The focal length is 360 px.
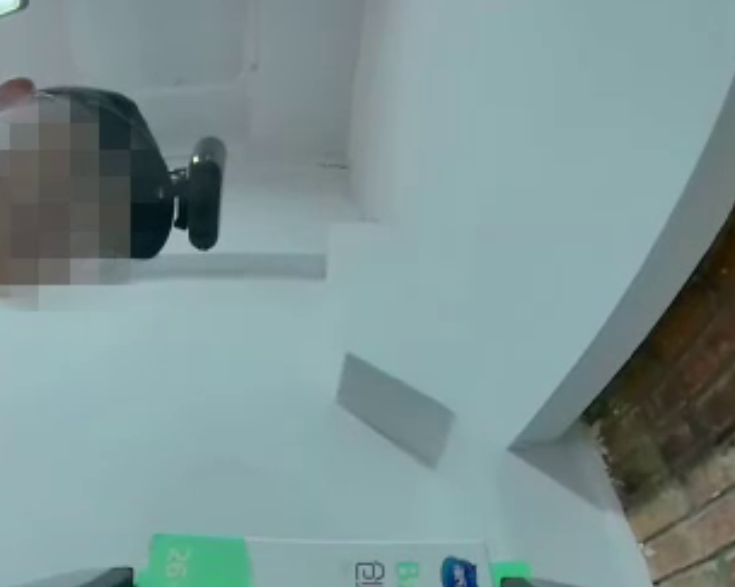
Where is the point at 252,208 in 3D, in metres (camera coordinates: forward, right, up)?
(1.386, -0.425, 0.334)

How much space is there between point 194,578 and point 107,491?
2.073 feet

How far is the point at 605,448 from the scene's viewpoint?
487mm

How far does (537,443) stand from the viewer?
518mm

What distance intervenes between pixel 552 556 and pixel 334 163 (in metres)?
1.947

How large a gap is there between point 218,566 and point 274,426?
63.4cm

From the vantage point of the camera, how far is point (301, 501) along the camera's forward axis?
53.4 cm

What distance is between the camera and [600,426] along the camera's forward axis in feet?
1.661

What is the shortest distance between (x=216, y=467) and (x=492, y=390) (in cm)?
49.9

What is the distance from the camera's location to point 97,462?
1.665 ft

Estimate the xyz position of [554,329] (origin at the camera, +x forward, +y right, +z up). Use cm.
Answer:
(45.7, 24.2, -3.7)

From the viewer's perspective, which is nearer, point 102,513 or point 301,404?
point 102,513

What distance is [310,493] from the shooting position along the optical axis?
1.801ft

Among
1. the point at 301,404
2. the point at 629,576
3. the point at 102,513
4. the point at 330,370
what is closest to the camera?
the point at 629,576

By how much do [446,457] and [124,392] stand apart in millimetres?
670

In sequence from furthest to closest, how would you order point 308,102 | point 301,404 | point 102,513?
point 308,102
point 301,404
point 102,513

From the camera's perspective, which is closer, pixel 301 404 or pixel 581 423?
pixel 581 423

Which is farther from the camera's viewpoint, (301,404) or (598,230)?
(301,404)

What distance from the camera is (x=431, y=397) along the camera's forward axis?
0.577m

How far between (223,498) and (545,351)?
550 millimetres

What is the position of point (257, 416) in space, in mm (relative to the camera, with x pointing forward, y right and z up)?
(669, -218, -238)

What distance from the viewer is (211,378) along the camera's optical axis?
73.1 cm

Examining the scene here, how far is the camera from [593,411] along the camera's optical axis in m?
0.529
